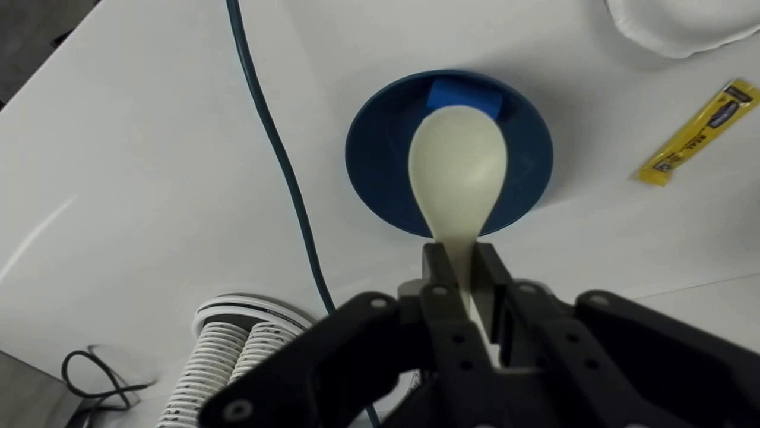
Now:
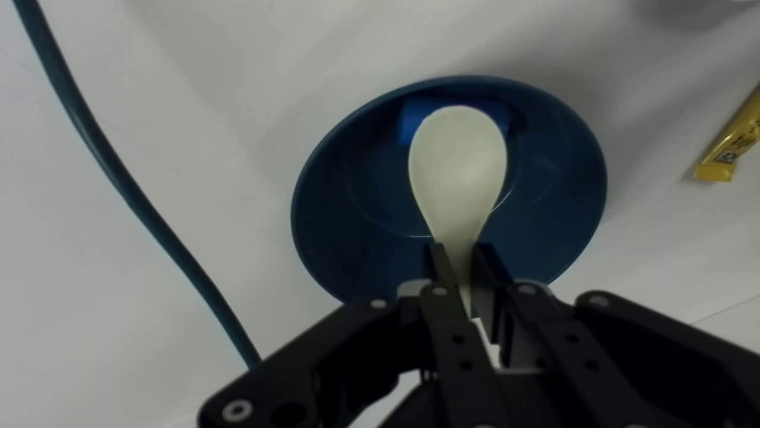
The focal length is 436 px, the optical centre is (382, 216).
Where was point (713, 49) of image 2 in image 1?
[656, 86]
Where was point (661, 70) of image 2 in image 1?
[617, 93]
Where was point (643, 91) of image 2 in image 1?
[603, 106]
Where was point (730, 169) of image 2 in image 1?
[666, 176]
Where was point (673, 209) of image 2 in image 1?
[620, 200]
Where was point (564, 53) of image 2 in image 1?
[549, 69]
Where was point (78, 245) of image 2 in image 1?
[197, 135]
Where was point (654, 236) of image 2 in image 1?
[604, 219]
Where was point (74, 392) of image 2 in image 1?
[162, 244]
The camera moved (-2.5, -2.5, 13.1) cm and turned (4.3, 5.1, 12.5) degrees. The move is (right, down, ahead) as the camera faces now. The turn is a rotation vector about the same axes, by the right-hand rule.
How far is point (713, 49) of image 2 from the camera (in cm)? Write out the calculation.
In image 1: (656, 86)
Lens distortion: small
Corrected for the turn = (656, 86) rotated by (-4.3, -5.1, -12.5) degrees = (571, 78)
Disparity in x = 571 − 713 = -142 px
Pixels from centre = 571 − 382 = 189 px
Depth = (focal length × move right − pixels from centre × move ahead) ÷ disparity = (436 × (-2.5) − 189 × 13.1) ÷ (-142) = (-1090 − 2475.9) ÷ (-142) = -3565.9 ÷ (-142) = 25.1 cm
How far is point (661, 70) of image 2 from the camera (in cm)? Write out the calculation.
In image 1: (617, 93)
Lens distortion: small
Corrected for the turn = (617, 93) rotated by (-4.3, -5.1, -12.5) degrees = (539, 91)
Disparity in x = 539 − 661 = -122 px
Pixels from centre = 539 − 382 = 157 px
Depth = (focal length × move right − pixels from centre × move ahead) ÷ disparity = (436 × (-2.5) − 157 × 13.1) ÷ (-122) = (-1090 − 2056.7) ÷ (-122) = -3146.7 ÷ (-122) = 25.8 cm
